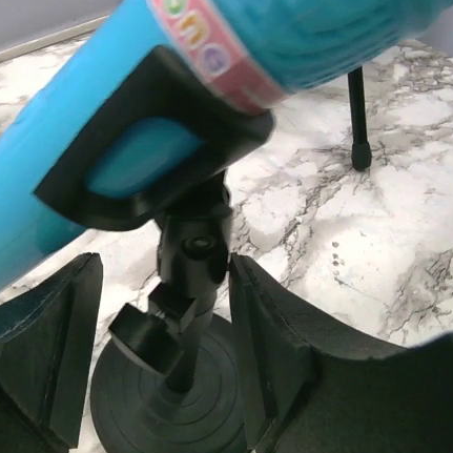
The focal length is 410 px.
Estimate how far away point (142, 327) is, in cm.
14.5
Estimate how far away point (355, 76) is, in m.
0.368
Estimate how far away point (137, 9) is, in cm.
7.4
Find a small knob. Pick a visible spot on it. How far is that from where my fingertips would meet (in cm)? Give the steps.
Where the fingertips would meet: pixel (164, 265), depth ≈ 14.9 cm
Small knob: pixel (141, 334), depth ≈ 14.5 cm
Forward = object depth − fingertip depth = 14.5 − 14.9 = -0.4 cm
Right of the fingertips ≈ -0.8 cm
Down from the fingertips ≈ 2.4 cm
Distance = √(forward² + right² + down²) = √((-0.4)² + (-0.8)² + 2.4²) = 2.6 cm
